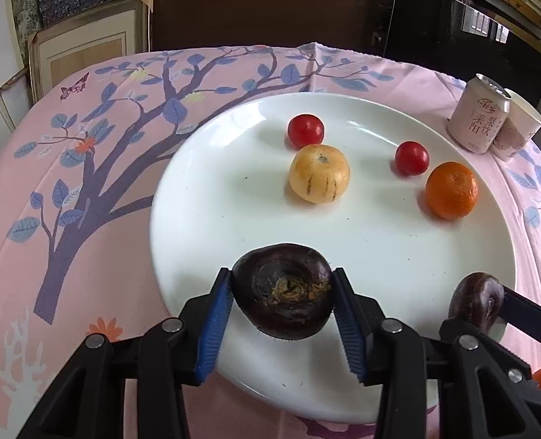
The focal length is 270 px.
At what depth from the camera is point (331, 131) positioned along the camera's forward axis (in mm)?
230

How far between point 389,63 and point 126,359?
51.1cm

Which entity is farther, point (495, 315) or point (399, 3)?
point (399, 3)

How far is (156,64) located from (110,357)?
0.394m

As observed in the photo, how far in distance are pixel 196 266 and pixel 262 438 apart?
10.3 cm

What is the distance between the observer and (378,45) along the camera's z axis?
2.585 ft

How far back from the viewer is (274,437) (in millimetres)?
103

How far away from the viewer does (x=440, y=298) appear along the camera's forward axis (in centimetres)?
14.6

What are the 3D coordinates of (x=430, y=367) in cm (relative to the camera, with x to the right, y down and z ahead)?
(4.8, 4.6, 6.1)

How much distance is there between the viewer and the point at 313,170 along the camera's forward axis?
0.163 metres

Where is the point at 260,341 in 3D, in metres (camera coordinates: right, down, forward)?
(-0.006, 0.062, 0.125)

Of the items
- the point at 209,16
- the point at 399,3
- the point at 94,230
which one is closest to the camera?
the point at 94,230

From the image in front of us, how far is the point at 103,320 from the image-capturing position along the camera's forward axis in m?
0.133

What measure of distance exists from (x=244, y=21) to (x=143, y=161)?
84.2 centimetres

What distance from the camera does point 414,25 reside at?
2.146ft

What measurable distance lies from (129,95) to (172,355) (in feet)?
1.043

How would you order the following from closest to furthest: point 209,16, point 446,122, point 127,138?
1. point 127,138
2. point 446,122
3. point 209,16

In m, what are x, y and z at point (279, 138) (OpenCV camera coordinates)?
(0.007, -0.070, 0.220)

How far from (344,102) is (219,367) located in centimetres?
23.7

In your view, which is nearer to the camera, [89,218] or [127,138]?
[89,218]

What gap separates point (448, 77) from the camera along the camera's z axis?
1.273 ft

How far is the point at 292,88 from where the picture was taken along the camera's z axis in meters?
0.288

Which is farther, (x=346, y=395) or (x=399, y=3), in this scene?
(x=399, y=3)
